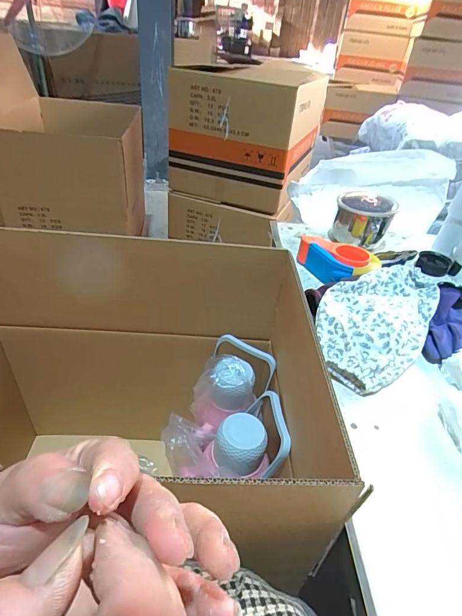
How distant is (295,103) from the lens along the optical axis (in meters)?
1.297

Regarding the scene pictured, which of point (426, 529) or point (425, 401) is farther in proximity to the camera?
point (425, 401)

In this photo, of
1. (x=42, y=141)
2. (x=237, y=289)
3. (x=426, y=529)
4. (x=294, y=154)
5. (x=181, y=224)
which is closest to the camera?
(x=426, y=529)

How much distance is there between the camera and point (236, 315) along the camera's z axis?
861 millimetres

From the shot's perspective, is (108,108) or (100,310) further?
(108,108)

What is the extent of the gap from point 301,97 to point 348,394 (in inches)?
45.35

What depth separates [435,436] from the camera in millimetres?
506

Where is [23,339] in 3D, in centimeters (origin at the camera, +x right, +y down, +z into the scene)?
(-49.6, 7.6, 86.9)

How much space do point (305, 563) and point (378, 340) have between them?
1.119ft

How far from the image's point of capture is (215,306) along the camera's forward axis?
852 mm

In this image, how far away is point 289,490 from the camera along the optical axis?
0.355m

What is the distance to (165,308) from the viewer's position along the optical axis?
33.73 inches

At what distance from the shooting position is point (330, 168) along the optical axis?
1165 mm

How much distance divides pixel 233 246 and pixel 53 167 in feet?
3.364

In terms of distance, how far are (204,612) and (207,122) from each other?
1.510 metres

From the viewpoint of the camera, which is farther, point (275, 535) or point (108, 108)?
point (108, 108)

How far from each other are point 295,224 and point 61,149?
2.979 ft

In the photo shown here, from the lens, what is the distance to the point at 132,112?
1.747 m

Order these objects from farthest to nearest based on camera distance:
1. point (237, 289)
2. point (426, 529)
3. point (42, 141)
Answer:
point (42, 141), point (237, 289), point (426, 529)

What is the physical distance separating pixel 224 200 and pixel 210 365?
93.9 cm

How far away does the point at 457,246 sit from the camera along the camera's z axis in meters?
0.891

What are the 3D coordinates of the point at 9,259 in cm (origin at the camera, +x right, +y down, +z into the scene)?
(-46.5, -10.2, 76.9)

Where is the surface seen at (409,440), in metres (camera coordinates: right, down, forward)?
(0.242, 0.180, 0.497)
